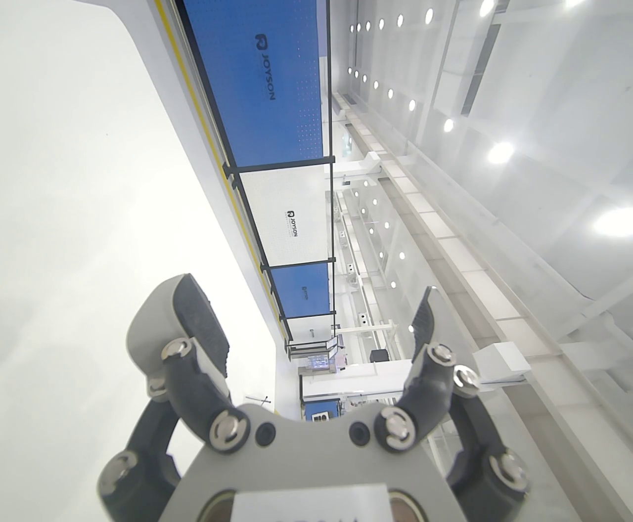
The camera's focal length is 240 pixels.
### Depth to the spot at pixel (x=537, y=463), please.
233.2 centimetres

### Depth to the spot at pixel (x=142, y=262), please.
27.8 centimetres

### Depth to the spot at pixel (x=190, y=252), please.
38.5 centimetres

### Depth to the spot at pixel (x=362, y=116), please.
586.7 centimetres

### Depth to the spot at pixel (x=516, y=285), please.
276.4 centimetres

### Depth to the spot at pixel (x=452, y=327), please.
9.4 centimetres

